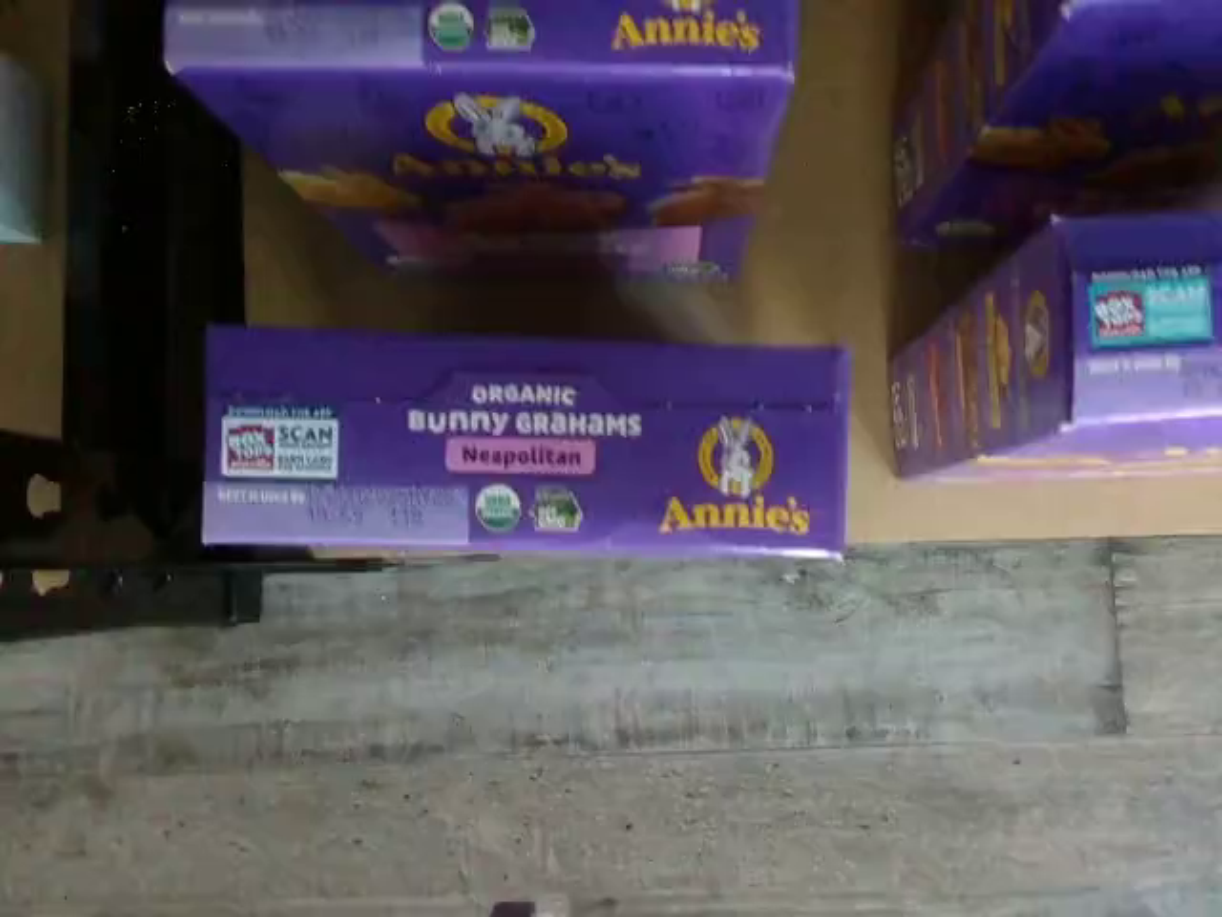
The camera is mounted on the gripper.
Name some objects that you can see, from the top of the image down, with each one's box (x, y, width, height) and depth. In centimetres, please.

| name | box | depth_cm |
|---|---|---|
| purple cracker box | [166, 0, 634, 279] | 28.3 |
| purple cracker box | [894, 0, 328, 245] | 30.6 |
| brown cardboard sheet | [0, 0, 69, 437] | 45.7 |
| brown cardboard sheet | [248, 0, 974, 543] | 44.5 |
| purple cracker box | [892, 214, 330, 264] | 23.8 |
| purple cracker box | [204, 329, 646, 229] | 24.3 |

